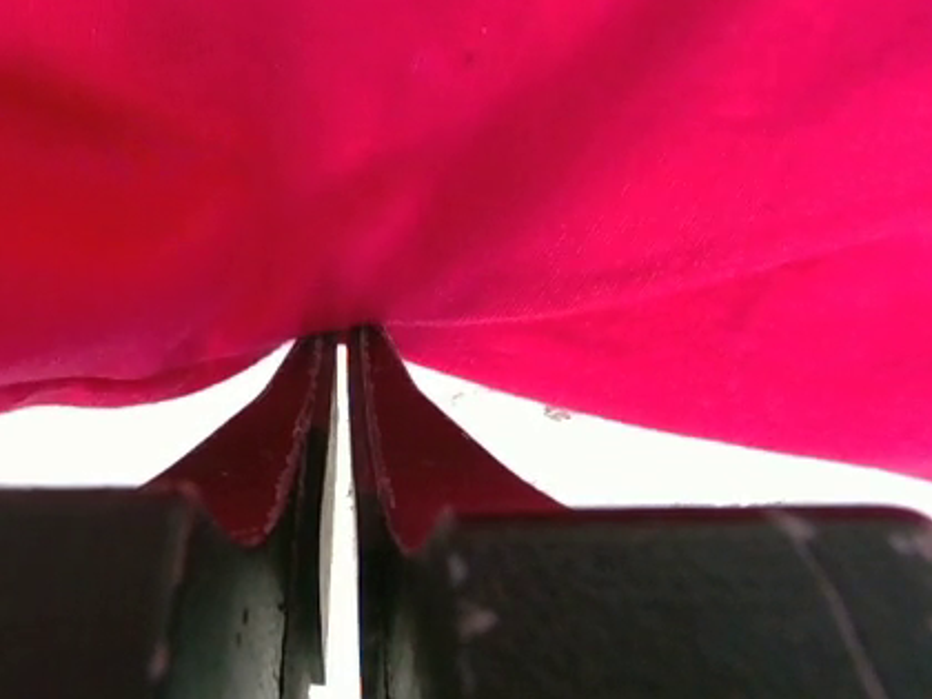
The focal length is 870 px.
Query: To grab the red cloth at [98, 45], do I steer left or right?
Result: left
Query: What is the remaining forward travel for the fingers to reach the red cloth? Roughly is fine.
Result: 15 mm
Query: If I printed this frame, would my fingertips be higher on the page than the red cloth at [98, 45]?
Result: no
